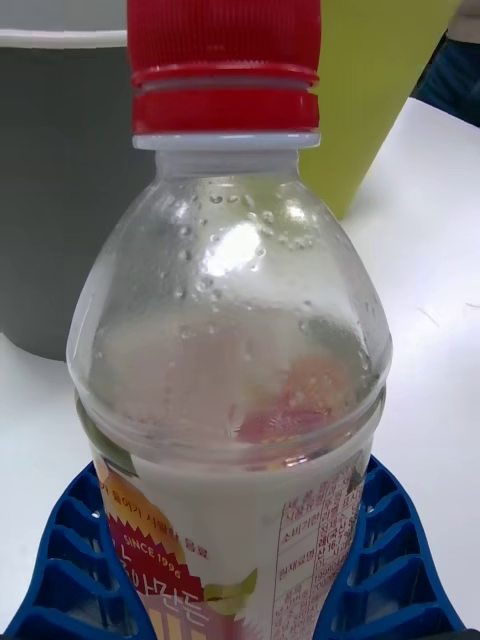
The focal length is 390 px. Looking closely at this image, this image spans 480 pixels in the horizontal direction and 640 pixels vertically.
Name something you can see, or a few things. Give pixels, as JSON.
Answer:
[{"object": "plastic bottle", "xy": [235, 329]}]

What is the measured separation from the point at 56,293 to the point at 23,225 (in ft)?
0.18

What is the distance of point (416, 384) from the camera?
343 millimetres

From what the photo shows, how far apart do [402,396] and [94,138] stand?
298 millimetres

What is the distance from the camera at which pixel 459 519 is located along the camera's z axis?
277 mm

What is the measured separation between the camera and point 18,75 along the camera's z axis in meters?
0.14

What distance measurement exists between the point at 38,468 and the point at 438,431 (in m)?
0.30

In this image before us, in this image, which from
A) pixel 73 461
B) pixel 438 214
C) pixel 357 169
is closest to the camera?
pixel 73 461

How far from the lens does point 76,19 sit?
271 millimetres

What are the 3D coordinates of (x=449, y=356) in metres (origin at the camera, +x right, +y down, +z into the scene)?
(0.199, 0.033, 0.368)

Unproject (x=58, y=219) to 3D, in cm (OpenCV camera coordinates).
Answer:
(-8.8, -5.0, 19.2)

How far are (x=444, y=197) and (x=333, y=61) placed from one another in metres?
0.32

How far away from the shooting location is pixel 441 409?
1.087ft

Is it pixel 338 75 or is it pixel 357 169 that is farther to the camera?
pixel 357 169

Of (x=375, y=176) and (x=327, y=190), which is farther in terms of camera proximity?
(x=375, y=176)

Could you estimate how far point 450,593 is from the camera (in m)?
0.25

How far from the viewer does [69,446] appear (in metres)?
0.27

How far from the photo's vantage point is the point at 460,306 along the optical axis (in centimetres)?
41.1
